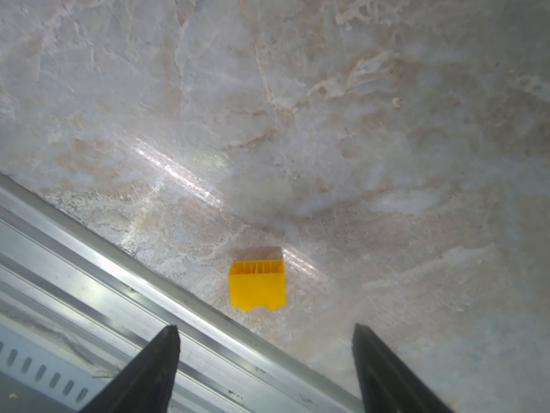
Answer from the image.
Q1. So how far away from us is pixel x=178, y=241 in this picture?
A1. 5.5 inches

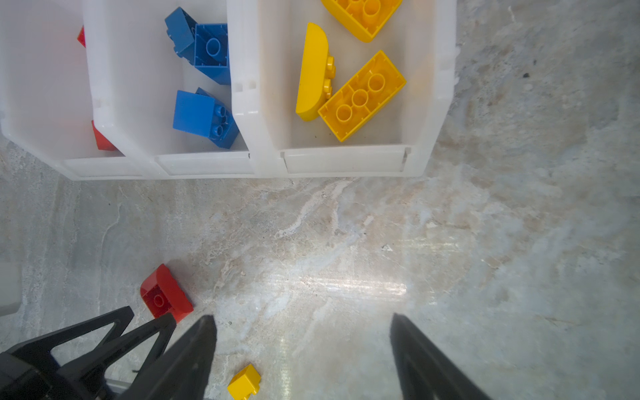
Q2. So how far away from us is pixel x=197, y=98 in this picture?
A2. 7.7 inches

